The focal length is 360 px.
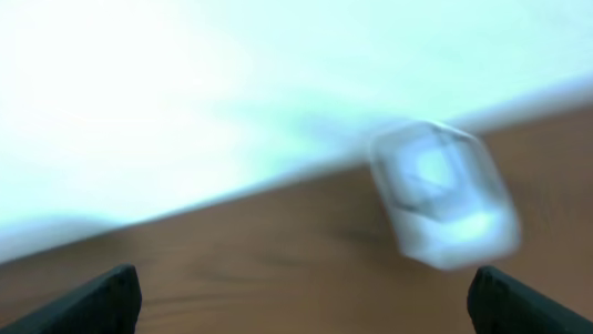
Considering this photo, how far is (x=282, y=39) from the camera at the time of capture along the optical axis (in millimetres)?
346

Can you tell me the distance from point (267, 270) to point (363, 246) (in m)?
0.120

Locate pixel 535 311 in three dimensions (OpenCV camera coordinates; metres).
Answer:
(0.047, 0.028, 0.069)

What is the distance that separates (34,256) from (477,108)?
0.703 meters

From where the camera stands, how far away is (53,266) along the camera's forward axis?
0.563 m

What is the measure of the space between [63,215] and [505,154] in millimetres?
606

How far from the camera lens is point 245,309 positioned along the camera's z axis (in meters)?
0.425

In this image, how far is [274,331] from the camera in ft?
1.313

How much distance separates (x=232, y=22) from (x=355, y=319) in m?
0.321

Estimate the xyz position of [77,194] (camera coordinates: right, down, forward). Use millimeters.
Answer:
(-298, 37, 492)

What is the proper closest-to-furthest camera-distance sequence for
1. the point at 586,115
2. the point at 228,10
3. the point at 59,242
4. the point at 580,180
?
the point at 228,10 < the point at 580,180 < the point at 586,115 < the point at 59,242

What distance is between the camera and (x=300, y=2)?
0.321 m

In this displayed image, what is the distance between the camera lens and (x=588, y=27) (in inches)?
14.60

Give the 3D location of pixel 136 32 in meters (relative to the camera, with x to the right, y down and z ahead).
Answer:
(-0.146, -0.123, 0.327)

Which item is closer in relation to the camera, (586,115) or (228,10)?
(228,10)

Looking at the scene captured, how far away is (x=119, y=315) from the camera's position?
0.287 feet

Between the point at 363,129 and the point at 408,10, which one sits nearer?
the point at 408,10

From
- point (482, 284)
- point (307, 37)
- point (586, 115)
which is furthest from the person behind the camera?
point (586, 115)

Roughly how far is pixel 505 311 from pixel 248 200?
1.493ft

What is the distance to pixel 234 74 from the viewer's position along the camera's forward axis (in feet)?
1.218

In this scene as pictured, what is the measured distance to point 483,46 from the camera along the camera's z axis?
14.75 inches

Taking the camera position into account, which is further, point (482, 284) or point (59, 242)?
point (59, 242)

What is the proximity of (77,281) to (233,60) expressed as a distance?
41.3cm
